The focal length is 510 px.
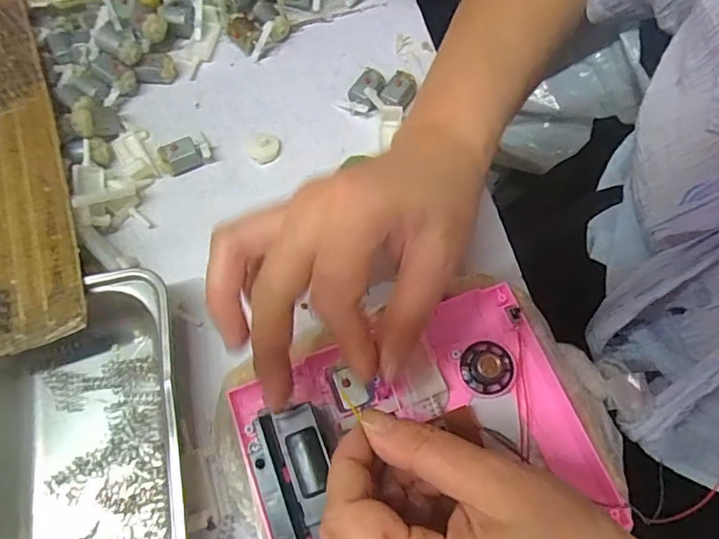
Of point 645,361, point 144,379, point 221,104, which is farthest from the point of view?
point 221,104

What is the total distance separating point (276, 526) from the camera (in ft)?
0.765

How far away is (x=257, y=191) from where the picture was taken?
1.167ft

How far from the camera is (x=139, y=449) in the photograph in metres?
0.286

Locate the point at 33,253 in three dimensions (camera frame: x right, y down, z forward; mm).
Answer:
(-184, -9, 286)

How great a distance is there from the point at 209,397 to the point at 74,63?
0.864 feet

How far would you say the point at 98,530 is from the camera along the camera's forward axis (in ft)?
0.890

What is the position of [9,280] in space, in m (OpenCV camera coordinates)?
(-0.192, 0.006, 0.279)

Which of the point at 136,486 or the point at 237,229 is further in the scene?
the point at 136,486

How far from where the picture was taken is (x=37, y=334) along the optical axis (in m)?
0.266

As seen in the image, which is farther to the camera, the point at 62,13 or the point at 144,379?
the point at 62,13

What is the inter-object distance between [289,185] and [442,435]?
0.717 ft

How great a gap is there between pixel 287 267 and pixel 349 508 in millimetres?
93

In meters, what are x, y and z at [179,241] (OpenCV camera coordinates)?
(-0.121, -0.019, 0.341)

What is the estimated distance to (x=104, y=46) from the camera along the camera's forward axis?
14.06 inches

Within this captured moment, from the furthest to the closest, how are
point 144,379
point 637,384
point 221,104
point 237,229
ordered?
point 221,104 > point 144,379 > point 637,384 > point 237,229

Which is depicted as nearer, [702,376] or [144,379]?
[702,376]

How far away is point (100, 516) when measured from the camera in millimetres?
274

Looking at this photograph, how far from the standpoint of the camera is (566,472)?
260mm

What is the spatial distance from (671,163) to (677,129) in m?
0.016

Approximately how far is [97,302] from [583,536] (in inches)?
10.44

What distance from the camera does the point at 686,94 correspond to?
246mm

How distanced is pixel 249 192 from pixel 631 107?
2.294 ft
